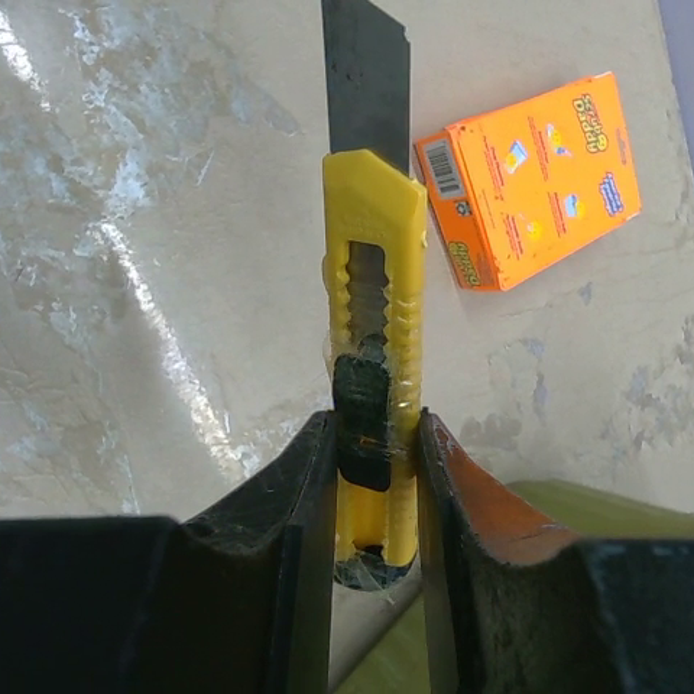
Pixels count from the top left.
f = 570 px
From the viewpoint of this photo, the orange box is 35.8 cm away.
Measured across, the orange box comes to 10.2 cm.
